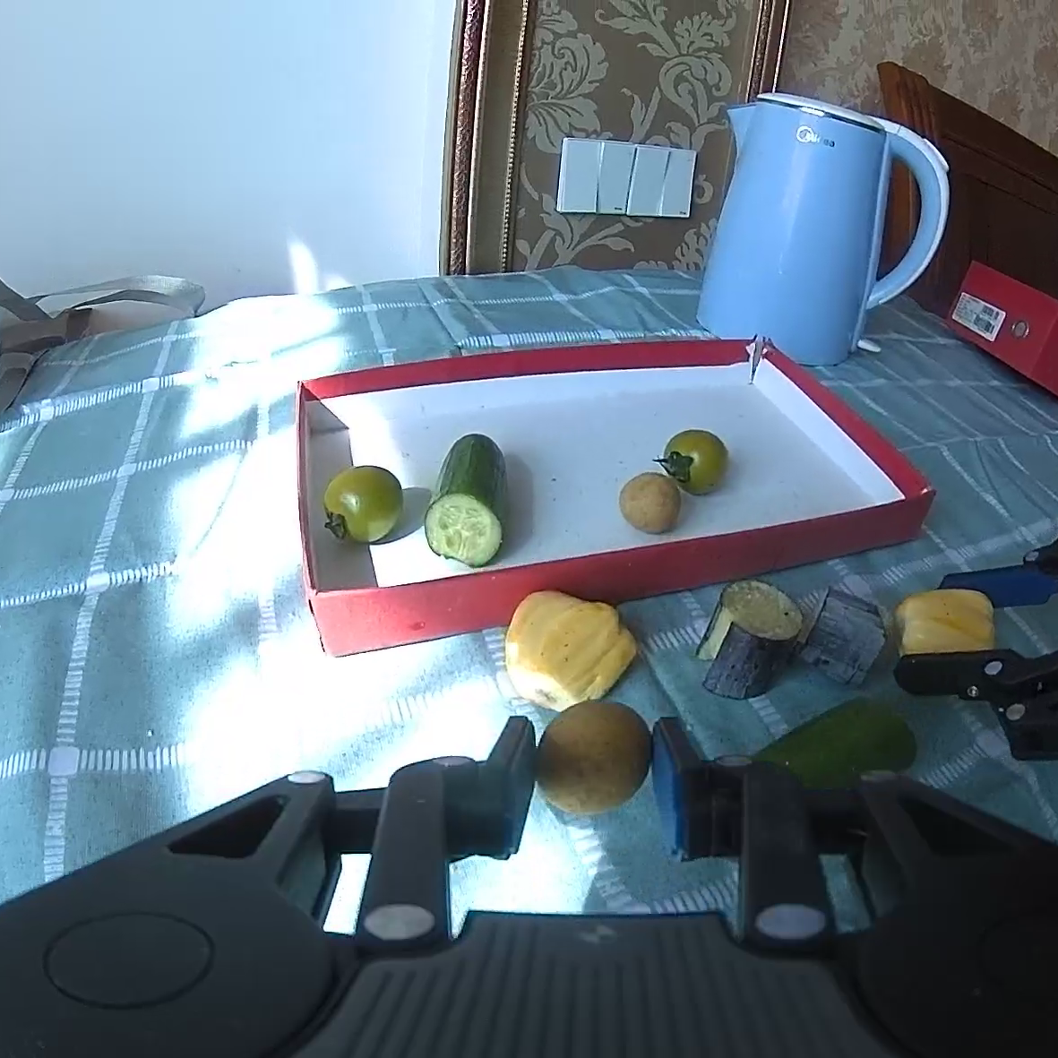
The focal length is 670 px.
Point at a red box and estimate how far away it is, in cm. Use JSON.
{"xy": [1057, 346], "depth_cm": 55.7}
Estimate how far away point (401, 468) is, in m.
0.340
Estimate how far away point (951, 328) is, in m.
0.703
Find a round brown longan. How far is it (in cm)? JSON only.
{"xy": [593, 758], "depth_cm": 13.5}
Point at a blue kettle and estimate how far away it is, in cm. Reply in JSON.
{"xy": [802, 225], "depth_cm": 48.1}
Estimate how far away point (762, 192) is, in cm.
47.9
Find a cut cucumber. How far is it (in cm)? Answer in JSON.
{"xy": [468, 500], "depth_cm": 27.2}
